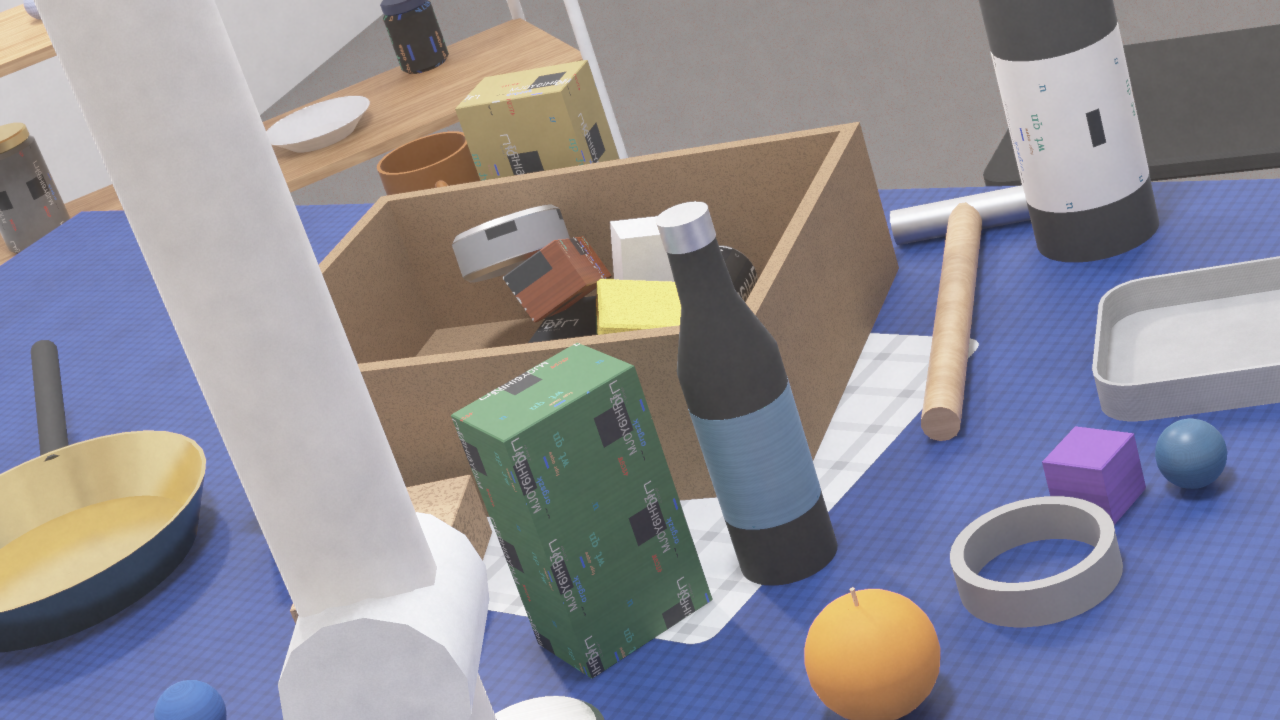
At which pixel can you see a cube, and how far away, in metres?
[1096, 469], 1.207 metres

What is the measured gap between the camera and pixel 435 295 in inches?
68.17

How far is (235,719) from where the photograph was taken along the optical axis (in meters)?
1.317

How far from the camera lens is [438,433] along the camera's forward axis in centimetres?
142.6

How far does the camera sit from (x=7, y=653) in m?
1.480

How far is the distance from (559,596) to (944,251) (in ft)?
1.580

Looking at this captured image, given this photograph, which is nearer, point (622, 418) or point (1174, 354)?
point (622, 418)

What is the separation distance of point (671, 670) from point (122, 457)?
59.3cm

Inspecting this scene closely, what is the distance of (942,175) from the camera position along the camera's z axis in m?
4.065

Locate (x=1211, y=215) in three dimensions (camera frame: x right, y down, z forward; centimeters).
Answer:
(40.4, -10.2, 152.8)

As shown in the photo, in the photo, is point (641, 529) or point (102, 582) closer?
point (641, 529)

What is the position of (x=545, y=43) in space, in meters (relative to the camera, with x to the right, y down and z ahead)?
(-0.123, -0.411, 2.803)

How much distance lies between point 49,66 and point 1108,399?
4163 millimetres

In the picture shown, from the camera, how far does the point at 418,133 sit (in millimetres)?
2653

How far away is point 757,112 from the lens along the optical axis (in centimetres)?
465.9

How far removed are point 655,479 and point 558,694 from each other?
0.135 meters

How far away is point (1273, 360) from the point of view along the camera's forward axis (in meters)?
1.323

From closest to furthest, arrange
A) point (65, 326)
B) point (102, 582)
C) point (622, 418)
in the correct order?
point (622, 418)
point (102, 582)
point (65, 326)
